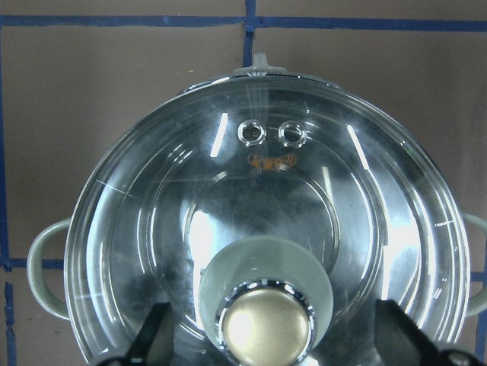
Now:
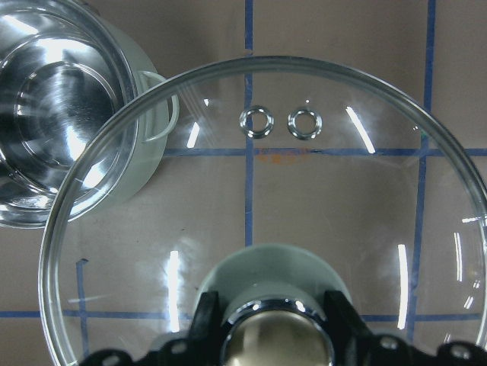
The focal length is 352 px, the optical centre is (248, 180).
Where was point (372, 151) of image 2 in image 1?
out of view
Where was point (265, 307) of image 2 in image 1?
moved
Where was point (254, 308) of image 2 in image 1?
moved
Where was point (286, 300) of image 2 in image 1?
moved
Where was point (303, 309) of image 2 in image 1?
moved
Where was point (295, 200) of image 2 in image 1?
out of view
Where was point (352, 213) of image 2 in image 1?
out of view
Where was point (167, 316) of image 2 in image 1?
out of view
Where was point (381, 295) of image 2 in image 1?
out of view
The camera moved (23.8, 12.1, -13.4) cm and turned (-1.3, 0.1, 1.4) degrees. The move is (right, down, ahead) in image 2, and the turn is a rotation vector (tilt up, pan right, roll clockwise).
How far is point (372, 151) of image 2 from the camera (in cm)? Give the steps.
Same point in image 1: out of view, so can't triangulate
Depth by eye ≈ 47.2 cm
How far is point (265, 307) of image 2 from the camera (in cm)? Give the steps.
Same point in image 1: it moved, so can't triangulate
Depth by eye ≈ 12.6 cm
